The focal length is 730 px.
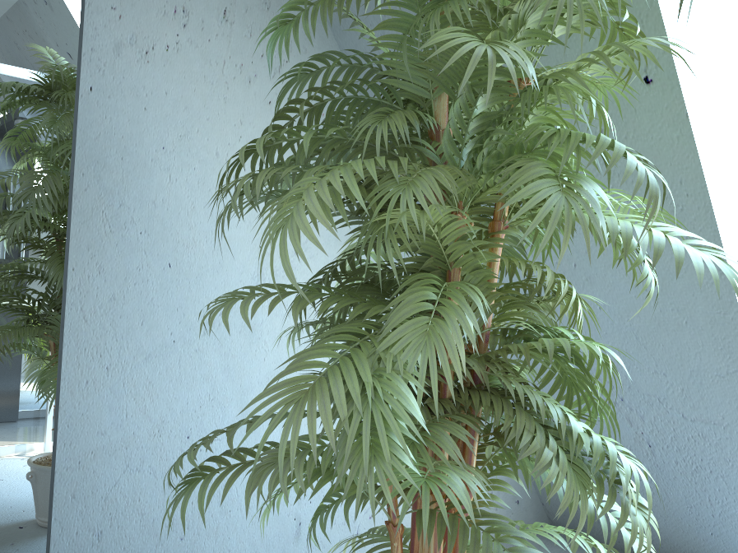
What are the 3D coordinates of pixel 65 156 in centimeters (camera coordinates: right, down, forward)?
(-81, -32, 195)

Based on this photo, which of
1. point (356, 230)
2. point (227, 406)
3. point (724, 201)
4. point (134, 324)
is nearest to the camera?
point (356, 230)

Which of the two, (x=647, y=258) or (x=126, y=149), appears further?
(x=126, y=149)

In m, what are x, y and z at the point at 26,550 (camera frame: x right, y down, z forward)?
(-0.91, 0.73, 1.92)

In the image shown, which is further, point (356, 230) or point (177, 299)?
point (177, 299)

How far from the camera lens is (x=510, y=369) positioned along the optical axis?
131cm

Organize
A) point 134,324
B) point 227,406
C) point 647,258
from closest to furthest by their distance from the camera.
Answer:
point 647,258
point 134,324
point 227,406

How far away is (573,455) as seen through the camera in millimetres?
1223

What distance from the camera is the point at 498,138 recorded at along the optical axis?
124cm

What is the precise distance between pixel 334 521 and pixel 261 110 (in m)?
1.42

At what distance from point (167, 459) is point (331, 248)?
2.85ft

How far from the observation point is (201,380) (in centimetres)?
221

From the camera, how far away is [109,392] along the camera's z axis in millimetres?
2030

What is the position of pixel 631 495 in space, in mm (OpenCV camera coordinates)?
(436, 364, 1214)

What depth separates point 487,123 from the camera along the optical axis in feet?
4.33

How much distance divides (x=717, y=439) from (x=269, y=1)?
201 centimetres

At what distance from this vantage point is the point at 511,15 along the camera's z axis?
127 centimetres

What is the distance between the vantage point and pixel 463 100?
1.27 metres

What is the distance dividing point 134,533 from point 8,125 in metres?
1.17

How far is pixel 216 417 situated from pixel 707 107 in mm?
1635

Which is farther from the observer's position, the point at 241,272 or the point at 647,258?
the point at 241,272

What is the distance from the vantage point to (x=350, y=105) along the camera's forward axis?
1.47m

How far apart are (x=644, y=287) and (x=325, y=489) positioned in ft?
5.42
